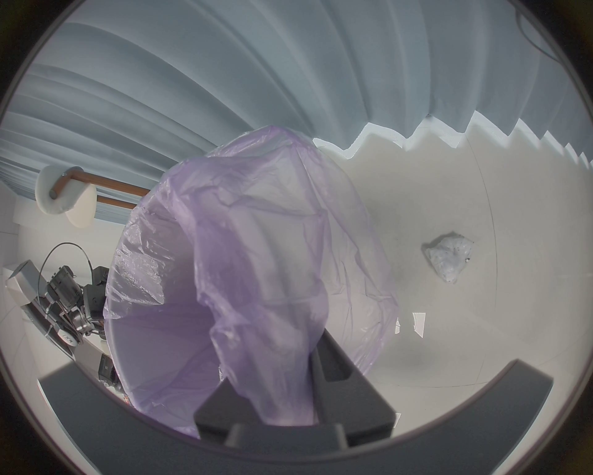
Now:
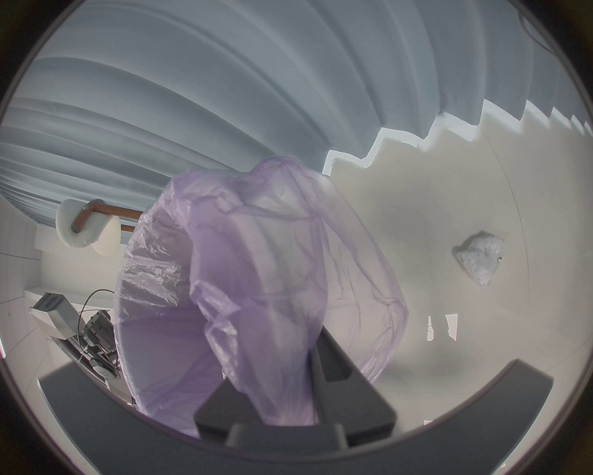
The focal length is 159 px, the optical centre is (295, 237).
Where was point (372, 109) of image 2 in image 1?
[360, 103]
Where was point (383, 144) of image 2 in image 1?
[367, 139]
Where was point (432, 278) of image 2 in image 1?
[399, 271]
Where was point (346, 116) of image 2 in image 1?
[333, 105]
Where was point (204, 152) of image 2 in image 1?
[187, 125]
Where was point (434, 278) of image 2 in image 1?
[401, 271]
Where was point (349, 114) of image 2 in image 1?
[336, 104]
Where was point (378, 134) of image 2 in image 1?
[364, 128]
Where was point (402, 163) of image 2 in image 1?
[383, 159]
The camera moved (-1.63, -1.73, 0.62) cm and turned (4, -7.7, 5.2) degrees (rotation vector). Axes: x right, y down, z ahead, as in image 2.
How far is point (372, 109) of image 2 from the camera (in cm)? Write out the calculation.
In image 1: (360, 103)
Lens distortion: too large to triangulate
Depth ≈ 37.3 cm
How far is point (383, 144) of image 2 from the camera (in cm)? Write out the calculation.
In image 1: (367, 139)
Lens distortion: too large to triangulate
Depth ≈ 46.2 cm
